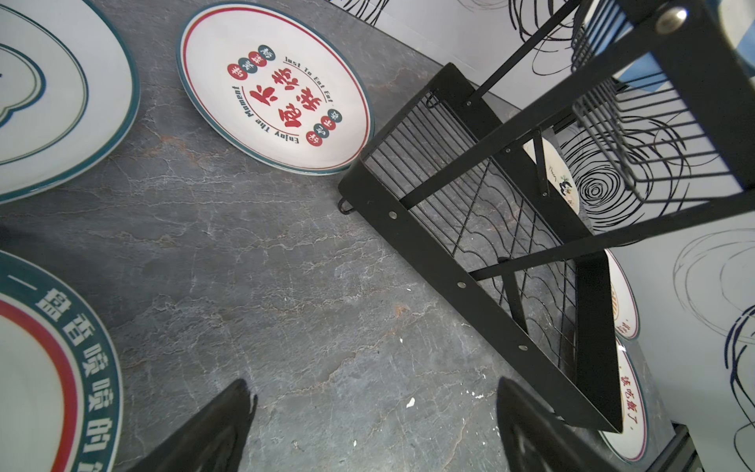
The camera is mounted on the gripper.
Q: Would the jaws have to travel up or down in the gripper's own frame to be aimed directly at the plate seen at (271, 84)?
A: up
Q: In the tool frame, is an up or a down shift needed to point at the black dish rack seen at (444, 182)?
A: up
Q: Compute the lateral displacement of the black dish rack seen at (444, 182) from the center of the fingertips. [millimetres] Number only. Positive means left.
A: -56
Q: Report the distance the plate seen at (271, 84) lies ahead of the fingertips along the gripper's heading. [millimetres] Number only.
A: 269
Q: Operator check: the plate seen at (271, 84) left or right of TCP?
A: left
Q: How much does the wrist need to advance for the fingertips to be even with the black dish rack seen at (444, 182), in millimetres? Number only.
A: 140
